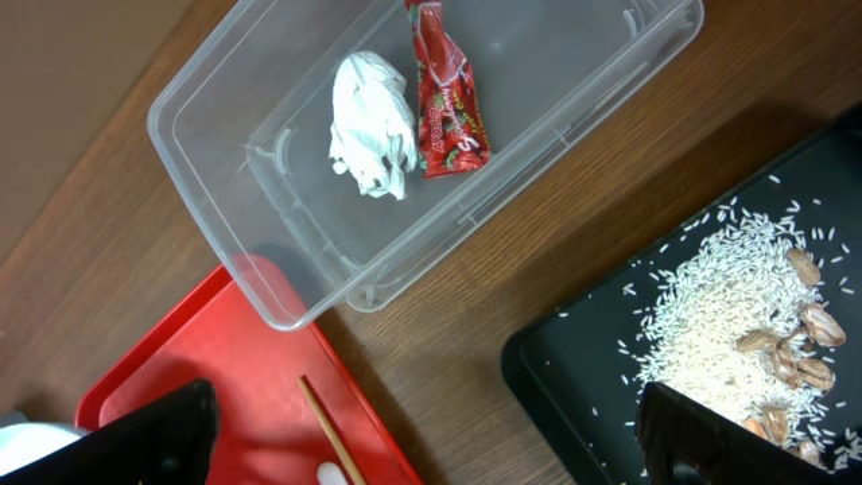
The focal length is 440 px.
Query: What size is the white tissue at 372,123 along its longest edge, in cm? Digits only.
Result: 10.0
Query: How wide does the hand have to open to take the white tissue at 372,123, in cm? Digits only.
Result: 6.0
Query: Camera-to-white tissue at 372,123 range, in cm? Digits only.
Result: 31.8
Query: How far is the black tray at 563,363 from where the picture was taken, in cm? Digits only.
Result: 30.6
